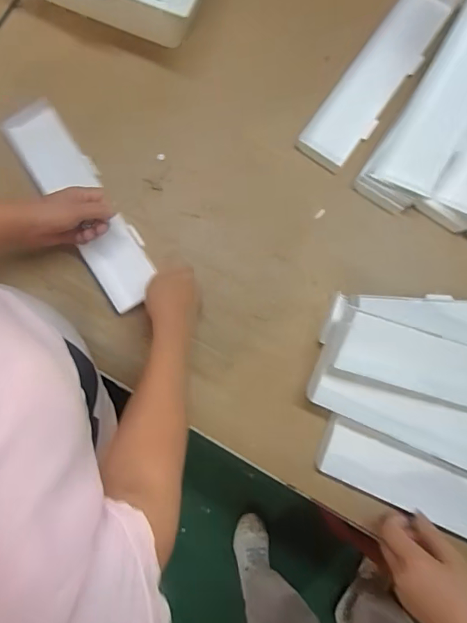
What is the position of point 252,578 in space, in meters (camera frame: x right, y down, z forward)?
(0.025, 0.662, 1.268)

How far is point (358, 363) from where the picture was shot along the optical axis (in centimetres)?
61.0

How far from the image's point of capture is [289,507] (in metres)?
1.347

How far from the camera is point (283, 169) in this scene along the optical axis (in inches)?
26.02

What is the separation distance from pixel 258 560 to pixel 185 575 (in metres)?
0.199

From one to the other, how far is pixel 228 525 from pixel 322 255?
95.1 centimetres

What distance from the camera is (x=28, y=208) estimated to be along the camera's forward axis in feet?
1.570

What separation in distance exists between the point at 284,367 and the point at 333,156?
30.8 cm

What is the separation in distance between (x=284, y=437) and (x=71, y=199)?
0.415 meters

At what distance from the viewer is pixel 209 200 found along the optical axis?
652mm

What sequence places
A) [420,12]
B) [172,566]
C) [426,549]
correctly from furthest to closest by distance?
[172,566] > [420,12] > [426,549]

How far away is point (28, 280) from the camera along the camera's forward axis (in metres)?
0.606

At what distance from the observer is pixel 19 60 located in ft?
2.011

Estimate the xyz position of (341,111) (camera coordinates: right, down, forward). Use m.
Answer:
(0.147, -0.294, 0.657)

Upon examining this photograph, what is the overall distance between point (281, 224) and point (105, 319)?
0.943ft

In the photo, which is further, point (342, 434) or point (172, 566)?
point (172, 566)

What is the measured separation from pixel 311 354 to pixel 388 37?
0.469 m

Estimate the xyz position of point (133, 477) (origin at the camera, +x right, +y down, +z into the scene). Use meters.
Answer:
(-0.096, 0.145, 0.420)

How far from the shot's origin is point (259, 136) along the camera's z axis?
649mm

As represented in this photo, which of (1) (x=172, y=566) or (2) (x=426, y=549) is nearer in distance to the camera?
(2) (x=426, y=549)

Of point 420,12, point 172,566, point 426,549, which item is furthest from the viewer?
point 172,566

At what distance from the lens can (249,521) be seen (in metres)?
1.340
